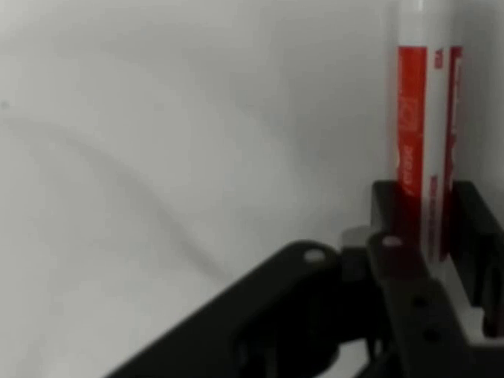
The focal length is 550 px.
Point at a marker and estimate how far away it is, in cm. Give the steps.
Position in the image: (429, 41)
Edge pixels: (397, 129), (455, 130)
Size in pixels = √((455 − 397)² + (130 − 129)²) = 58 px
Actual size ≈ 1.6 cm
Depth = focal length × actual size ÷ size in pixels = 550 × 1.6 ÷ 58 = 15.2 cm
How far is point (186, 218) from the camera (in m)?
0.18
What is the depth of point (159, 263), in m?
0.18
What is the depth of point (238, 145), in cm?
17.0
